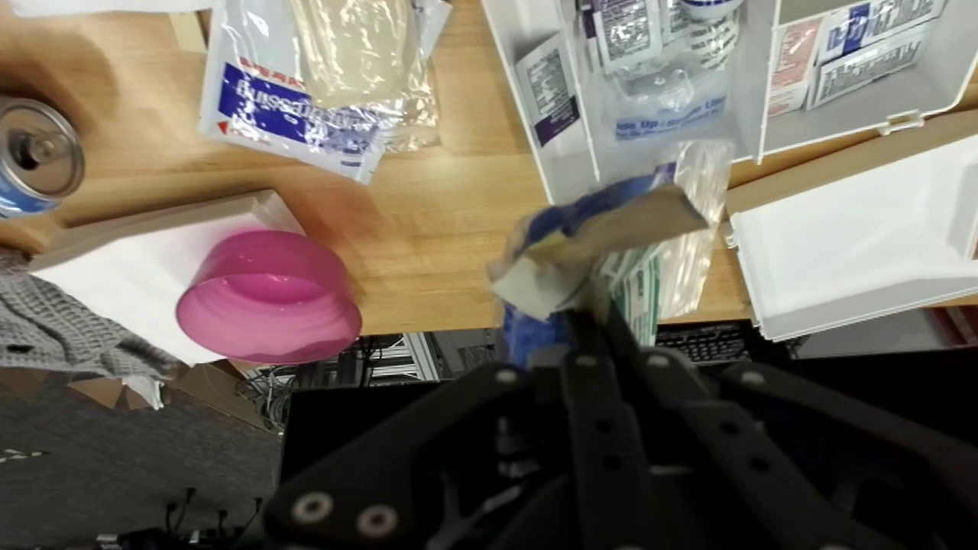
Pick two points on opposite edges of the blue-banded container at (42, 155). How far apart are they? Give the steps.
True span ≈ 6.0 cm
Edges: (42, 103), (42, 213)
Span in the image = 213 - 103 = 110 px
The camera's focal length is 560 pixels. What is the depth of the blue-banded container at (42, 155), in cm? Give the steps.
Distance from the camera = focal length * true span / span in the image = 560 * 6.0 / 110 = 30.5 cm
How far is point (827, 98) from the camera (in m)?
0.324
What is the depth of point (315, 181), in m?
0.382
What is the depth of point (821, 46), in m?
0.292
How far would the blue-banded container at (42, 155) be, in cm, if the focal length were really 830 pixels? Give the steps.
Distance from the camera = focal length * true span / span in the image = 830 * 6.0 / 110 = 45.3 cm
